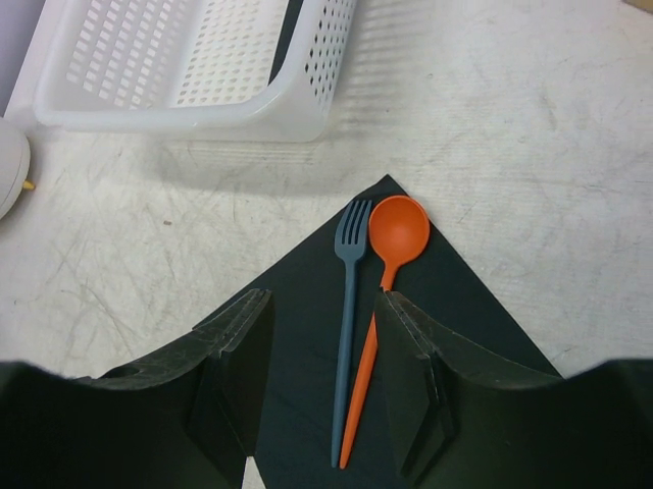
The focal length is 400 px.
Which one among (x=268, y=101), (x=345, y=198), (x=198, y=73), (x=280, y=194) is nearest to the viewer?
(x=268, y=101)

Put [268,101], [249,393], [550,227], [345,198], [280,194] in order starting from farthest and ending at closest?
1. [280,194]
2. [345,198]
3. [550,227]
4. [268,101]
5. [249,393]

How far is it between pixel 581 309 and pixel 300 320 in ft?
0.575

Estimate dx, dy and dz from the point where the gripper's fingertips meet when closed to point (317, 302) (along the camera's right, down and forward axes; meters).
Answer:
(-0.002, 0.024, 0.139)

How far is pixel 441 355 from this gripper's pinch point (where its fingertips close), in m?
0.072

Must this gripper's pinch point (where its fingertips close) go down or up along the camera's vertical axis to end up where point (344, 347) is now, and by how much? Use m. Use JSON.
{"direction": "down", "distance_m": 0.050}

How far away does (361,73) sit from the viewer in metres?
0.324

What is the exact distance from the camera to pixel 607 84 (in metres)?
0.244

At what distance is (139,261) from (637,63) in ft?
1.350

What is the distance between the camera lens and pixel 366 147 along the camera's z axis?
1.002ft

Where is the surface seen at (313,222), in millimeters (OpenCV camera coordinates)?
(-8, -16, 309)

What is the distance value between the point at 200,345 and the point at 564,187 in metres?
0.236

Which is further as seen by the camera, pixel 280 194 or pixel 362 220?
pixel 280 194

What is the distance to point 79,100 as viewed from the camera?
348 millimetres

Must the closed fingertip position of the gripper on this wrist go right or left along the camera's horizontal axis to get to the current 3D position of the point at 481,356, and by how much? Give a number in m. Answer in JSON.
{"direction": "right", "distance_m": 0.035}

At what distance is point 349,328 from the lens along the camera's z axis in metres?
0.267

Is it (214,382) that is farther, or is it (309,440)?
(309,440)

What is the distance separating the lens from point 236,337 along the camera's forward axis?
96 millimetres

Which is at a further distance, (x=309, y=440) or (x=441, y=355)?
(x=309, y=440)

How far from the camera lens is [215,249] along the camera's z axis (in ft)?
1.129

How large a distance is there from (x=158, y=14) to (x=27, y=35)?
0.374m

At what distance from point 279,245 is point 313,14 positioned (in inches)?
6.42

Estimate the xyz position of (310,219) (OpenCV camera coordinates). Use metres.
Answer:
(-0.011, -0.018, 0.311)

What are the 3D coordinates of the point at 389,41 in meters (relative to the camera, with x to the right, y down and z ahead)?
(0.052, -0.163, 0.321)

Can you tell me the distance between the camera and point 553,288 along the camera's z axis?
9.01 inches

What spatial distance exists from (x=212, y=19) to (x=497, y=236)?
0.364m

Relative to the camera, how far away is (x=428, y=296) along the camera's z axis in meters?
0.256
